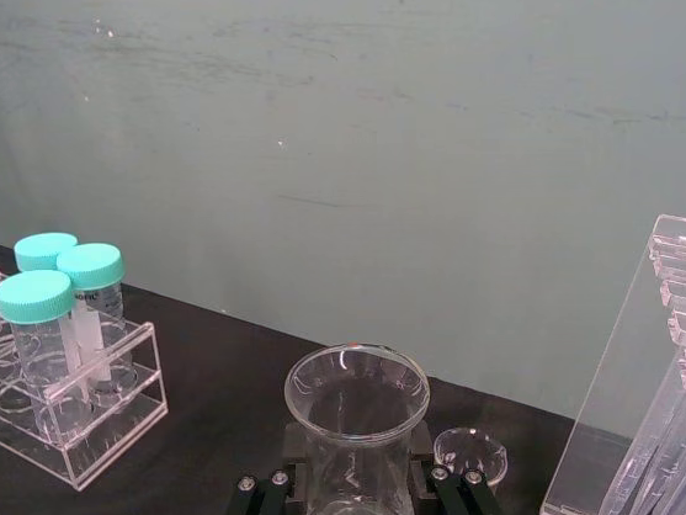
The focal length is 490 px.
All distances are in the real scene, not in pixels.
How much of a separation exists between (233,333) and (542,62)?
46.0cm

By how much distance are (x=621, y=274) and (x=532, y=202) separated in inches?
5.75

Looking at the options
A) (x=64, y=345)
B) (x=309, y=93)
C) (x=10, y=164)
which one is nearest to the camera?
(x=64, y=345)

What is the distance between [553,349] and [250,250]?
0.53 meters

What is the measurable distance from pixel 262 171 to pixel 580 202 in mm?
470

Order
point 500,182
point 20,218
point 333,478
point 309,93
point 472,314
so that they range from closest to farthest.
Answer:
point 333,478 < point 500,182 < point 309,93 < point 472,314 < point 20,218

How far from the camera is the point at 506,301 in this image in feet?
2.35

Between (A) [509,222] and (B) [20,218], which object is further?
(B) [20,218]

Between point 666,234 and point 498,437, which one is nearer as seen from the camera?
point 666,234

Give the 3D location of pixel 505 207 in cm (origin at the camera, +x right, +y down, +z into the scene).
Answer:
(21.8, -6.7, 65.5)

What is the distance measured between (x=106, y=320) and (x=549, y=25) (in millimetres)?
543

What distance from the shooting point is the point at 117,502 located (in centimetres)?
27.0

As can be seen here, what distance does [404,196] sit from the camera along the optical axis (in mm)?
710

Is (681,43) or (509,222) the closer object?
(681,43)

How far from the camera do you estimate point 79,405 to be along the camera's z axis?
274mm

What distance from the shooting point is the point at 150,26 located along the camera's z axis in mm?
763

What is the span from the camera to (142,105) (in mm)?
832

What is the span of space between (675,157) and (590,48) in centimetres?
15.4

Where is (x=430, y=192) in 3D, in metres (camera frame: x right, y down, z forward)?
(0.123, -0.091, 0.691)

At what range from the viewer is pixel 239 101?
75.5 cm

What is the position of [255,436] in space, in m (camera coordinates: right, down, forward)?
(-0.059, 0.120, 0.320)

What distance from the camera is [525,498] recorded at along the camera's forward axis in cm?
28.9

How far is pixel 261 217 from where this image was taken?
2.734 ft
